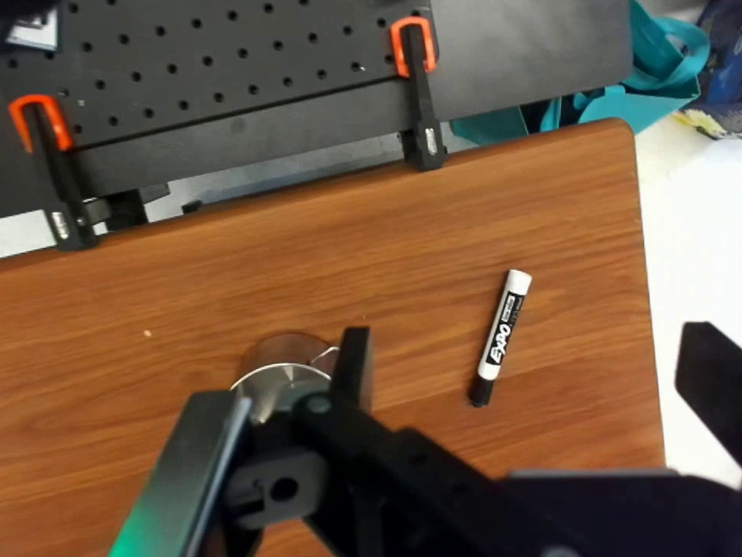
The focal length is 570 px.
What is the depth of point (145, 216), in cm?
49.0
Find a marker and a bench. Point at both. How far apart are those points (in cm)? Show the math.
Marker: pixel (502, 337), depth ≈ 47.5 cm
Bench: pixel (430, 224), depth ≈ 45.2 cm
Offset in the image plane ≈ 11.0 cm
Depth offset = 47.5 - 45.2 = 2.3 cm
Straight-line distance = √(offset in the image plane² + depth offset²) = √(11.0² + 2.3²) = 11.2 cm
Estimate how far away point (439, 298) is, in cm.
47.1
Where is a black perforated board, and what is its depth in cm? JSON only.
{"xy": [244, 70], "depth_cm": 41.4}
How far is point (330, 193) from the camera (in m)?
0.438
